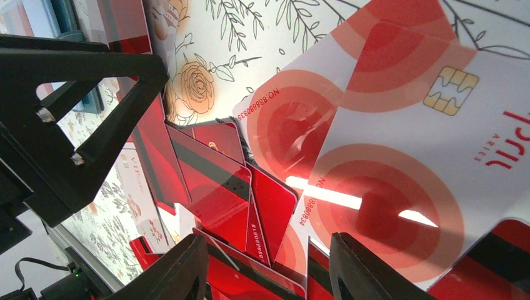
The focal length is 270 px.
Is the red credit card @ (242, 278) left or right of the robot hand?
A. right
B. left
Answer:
B
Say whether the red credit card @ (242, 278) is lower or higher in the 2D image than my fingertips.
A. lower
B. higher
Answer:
A
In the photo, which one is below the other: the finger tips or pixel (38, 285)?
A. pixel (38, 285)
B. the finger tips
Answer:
A
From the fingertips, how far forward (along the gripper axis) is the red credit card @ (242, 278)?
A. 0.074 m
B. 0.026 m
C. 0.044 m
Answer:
C
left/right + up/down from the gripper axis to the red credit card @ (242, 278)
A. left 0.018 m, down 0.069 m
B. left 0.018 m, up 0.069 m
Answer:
A
